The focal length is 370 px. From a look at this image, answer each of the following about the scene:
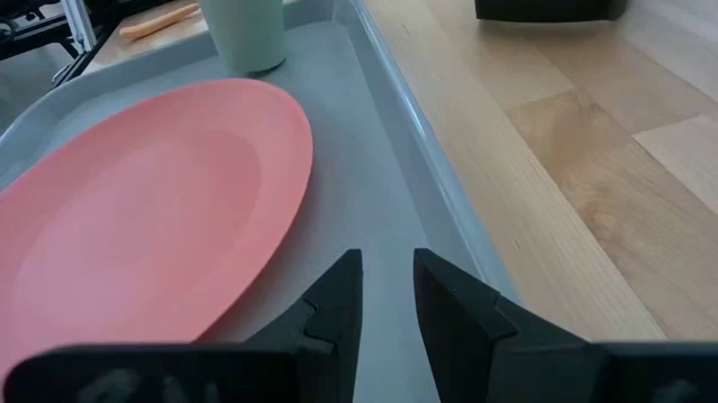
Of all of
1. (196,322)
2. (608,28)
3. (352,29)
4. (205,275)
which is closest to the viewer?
(196,322)

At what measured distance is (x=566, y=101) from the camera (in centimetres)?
21.8

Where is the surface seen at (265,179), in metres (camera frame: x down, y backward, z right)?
(-0.014, -0.223, -0.057)

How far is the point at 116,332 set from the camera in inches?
7.10

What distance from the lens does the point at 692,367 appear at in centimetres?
3.5

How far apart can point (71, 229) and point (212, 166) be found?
0.340ft

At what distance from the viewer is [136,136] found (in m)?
0.292

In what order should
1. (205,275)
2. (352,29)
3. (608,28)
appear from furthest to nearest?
(352,29)
(608,28)
(205,275)

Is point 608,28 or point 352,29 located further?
point 352,29

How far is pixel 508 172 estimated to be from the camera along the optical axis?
0.193m

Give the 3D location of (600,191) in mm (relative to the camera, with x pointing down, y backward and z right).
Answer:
(-5, -172, 115)

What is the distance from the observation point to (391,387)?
137 mm

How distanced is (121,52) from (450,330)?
1.861ft

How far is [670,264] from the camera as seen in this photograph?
0.143 m

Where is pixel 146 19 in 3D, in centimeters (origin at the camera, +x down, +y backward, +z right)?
(-27.7, -54.8, -32.3)

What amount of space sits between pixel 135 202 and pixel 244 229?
3.92 inches

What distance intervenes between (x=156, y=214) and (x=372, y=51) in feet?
0.626

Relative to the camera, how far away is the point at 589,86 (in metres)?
0.222

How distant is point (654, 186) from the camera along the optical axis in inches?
6.58

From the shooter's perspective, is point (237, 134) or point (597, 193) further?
point (237, 134)

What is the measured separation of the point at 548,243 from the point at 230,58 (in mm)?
280

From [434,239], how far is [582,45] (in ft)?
0.624

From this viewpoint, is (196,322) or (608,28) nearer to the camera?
(196,322)
